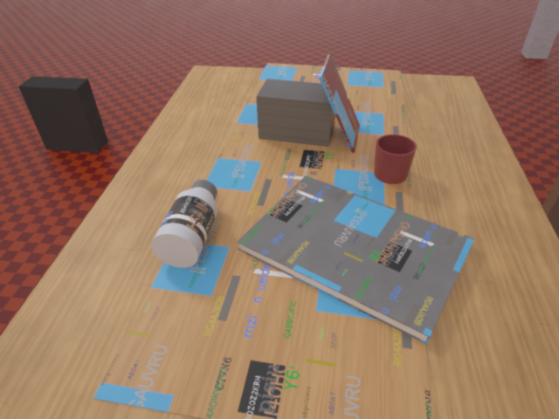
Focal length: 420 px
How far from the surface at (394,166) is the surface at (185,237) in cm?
26.0 centimetres
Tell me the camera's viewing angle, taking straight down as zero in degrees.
49 degrees
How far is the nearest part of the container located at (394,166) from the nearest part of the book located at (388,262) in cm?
5.1 centimetres
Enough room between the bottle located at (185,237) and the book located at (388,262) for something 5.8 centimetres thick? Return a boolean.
False
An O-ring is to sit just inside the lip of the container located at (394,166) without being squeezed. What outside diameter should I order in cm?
4.3 centimetres
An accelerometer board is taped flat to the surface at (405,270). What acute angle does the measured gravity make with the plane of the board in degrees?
90 degrees
